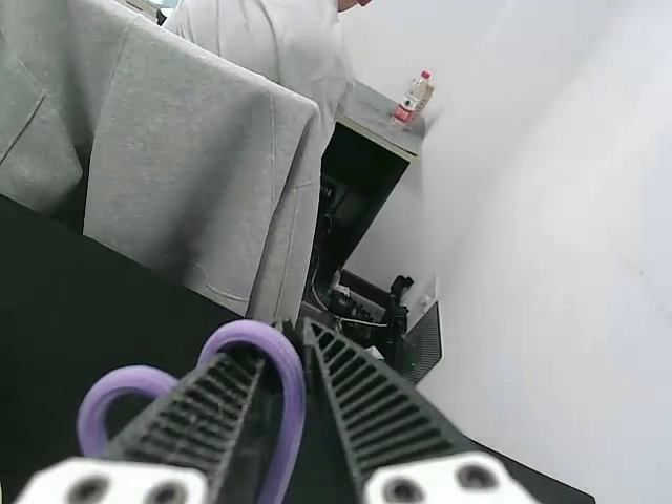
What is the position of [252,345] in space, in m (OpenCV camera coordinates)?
(-0.019, 0.024, 0.115)

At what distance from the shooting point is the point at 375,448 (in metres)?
0.084

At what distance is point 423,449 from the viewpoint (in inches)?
3.30

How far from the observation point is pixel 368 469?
8.0 centimetres

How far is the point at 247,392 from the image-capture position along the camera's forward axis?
0.102 m

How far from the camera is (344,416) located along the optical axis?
0.092 m

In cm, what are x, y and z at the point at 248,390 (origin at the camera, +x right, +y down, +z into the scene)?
(-1.7, 3.1, 10.2)

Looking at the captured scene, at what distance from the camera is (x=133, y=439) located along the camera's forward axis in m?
0.083

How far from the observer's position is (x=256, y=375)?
4.22 inches

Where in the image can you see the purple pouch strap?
[106, 392]

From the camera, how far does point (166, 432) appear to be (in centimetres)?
8.7
